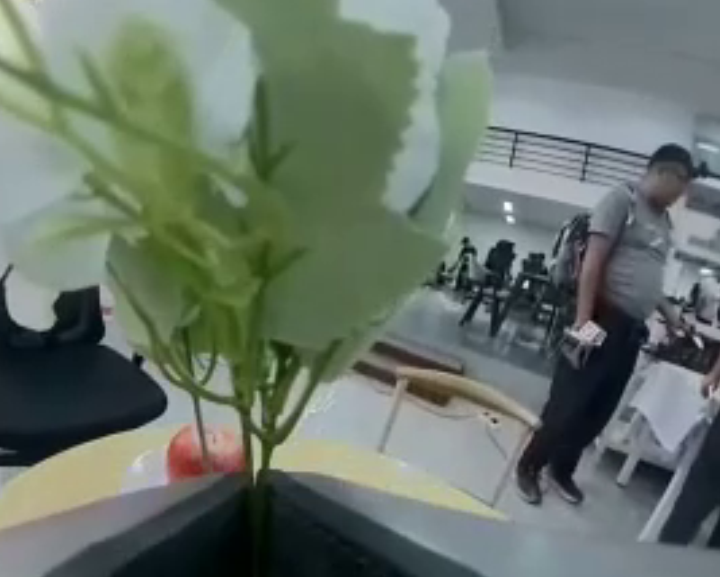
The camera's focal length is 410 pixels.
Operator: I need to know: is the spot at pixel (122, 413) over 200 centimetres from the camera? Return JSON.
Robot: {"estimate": false}
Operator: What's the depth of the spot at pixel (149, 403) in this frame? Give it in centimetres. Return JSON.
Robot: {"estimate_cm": 92.3}
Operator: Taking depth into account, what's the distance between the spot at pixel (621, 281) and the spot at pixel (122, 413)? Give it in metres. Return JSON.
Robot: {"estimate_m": 2.101}
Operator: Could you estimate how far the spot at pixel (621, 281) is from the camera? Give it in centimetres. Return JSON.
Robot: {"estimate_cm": 187.0}
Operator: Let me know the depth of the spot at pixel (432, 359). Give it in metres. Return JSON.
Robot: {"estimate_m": 3.299}
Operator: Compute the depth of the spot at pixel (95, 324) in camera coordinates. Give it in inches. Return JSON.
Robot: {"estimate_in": 46.2}
